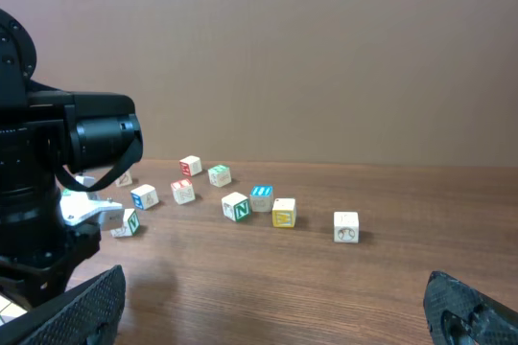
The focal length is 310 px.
Is the pale cube at (345, 218) right of the gripper or left of it?
right
In the approach direction, what's the distance between the fingertips and the pale cube at (345, 218)? Report lengths in cm.
roughly 26.6 cm
